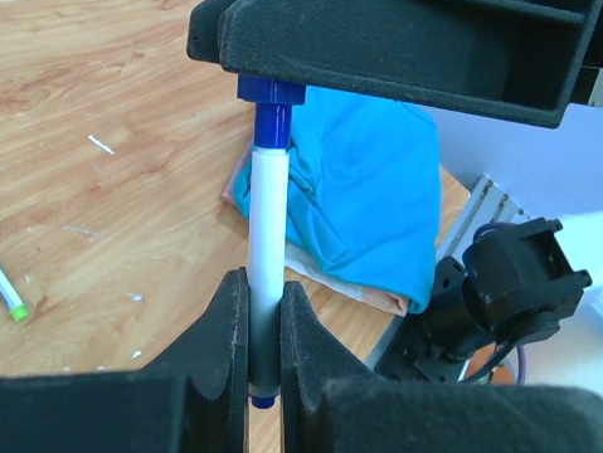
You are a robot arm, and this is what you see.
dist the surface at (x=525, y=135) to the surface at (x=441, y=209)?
The direct distance between the surface at (x=525, y=135) and the surface at (x=441, y=209) works out to 17.1 centimeters.
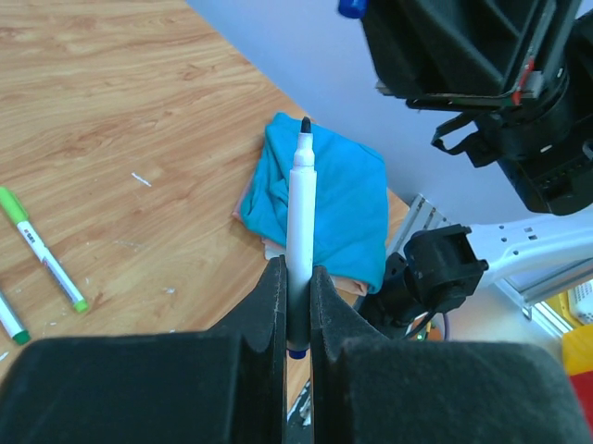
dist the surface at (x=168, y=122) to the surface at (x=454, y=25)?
The direct distance between the surface at (x=168, y=122) and the surface at (x=454, y=25) works out to 44.6 centimeters.
